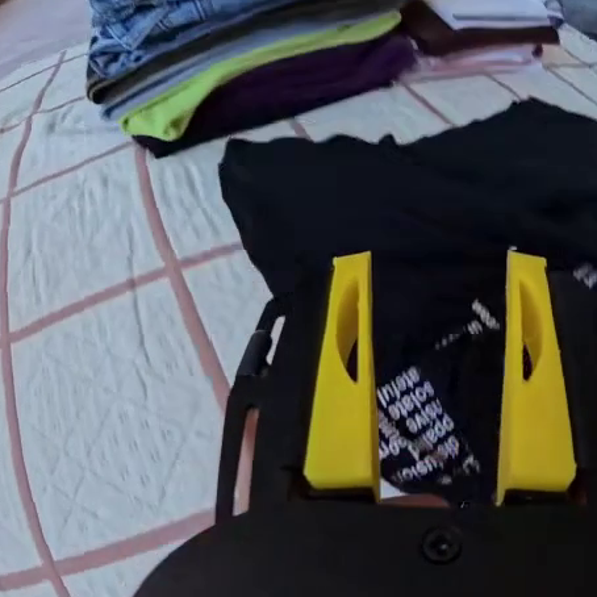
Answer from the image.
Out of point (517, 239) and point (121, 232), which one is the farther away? Point (121, 232)
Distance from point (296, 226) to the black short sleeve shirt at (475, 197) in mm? About 208 millimetres
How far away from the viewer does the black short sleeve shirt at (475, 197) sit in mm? About 379 millimetres
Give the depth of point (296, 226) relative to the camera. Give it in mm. About 388 millimetres
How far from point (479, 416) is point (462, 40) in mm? About 619 millimetres
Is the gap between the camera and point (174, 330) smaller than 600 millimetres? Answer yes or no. Yes
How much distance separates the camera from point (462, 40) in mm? About 505 millimetres
